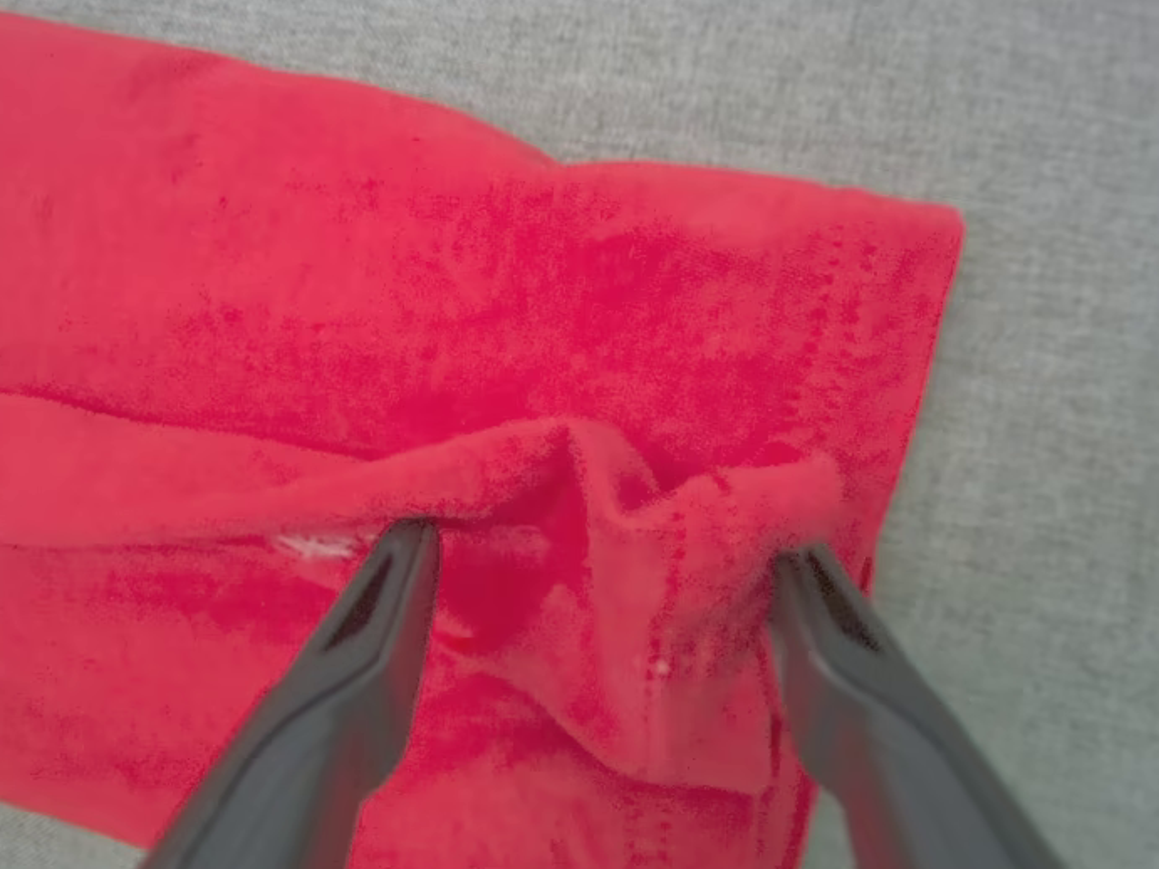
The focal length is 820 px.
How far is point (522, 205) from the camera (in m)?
0.129
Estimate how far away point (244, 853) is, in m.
0.065
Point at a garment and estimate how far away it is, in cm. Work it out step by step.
Pixel: (76, 312)
Edges: (86, 824), (245, 64)
Apparent size = sqrt((245 - 86)^2 + (824 - 64)^2) = 776 px
Actual size ≈ 13.8 cm
Distance from the camera = focal length * actual size / apparent size = 820 * 13.8 / 776 = 14.6 cm
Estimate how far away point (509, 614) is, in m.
0.126
